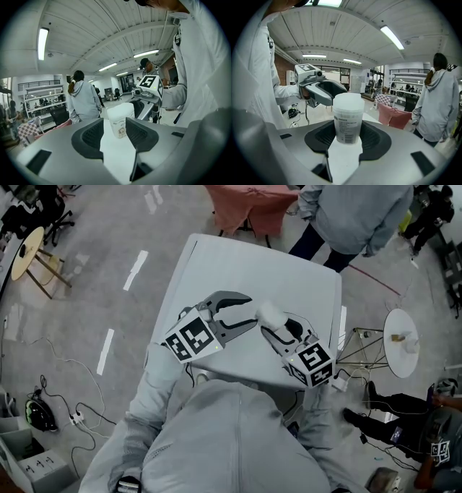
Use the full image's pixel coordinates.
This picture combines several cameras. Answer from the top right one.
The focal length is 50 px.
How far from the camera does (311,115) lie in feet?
5.785

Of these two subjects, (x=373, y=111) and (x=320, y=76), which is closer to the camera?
(x=320, y=76)

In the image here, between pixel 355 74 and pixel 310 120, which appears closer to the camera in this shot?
pixel 310 120

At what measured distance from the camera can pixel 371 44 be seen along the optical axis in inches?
71.78

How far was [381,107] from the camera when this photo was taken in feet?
2.737

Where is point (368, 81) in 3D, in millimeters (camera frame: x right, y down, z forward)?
(2304, -1339, 5829)

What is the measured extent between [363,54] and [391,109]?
130.33 inches

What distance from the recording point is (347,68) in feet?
16.612

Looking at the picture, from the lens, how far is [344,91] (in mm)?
177

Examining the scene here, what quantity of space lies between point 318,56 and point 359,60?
2813mm

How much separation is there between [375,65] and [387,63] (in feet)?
3.403

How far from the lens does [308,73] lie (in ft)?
0.498

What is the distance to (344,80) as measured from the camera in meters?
5.225

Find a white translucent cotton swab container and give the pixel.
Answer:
(348, 123)

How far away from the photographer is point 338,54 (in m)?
3.012

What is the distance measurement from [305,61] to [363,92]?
594.4 centimetres

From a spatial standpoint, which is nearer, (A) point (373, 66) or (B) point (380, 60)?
(B) point (380, 60)

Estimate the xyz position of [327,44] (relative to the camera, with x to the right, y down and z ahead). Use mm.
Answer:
(-927, -2225, 1896)
